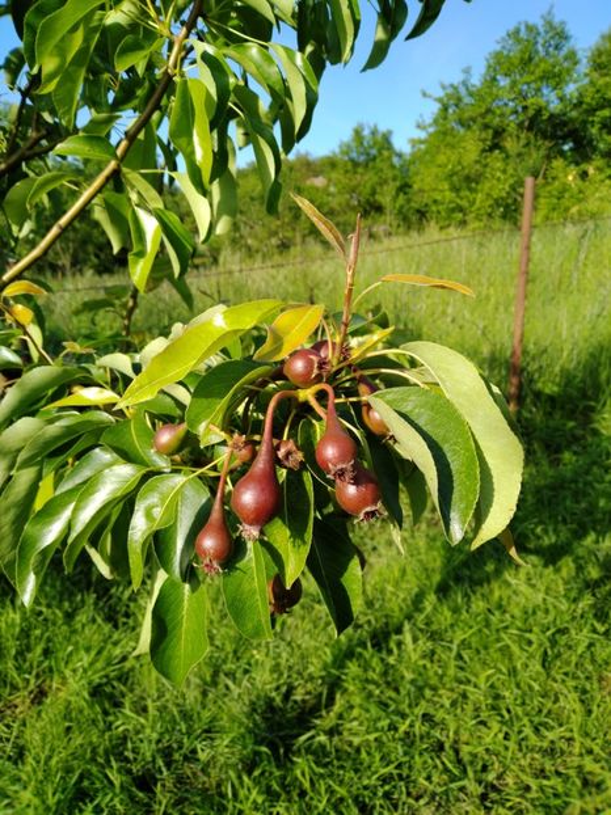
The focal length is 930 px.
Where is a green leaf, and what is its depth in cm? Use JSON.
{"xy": [484, 431], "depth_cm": 49.5}
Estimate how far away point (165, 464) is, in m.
0.561
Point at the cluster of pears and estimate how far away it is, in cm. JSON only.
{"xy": [285, 454], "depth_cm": 49.4}
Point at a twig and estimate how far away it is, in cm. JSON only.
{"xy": [348, 291], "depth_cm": 49.7}
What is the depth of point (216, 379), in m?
0.478
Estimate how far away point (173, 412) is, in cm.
58.9
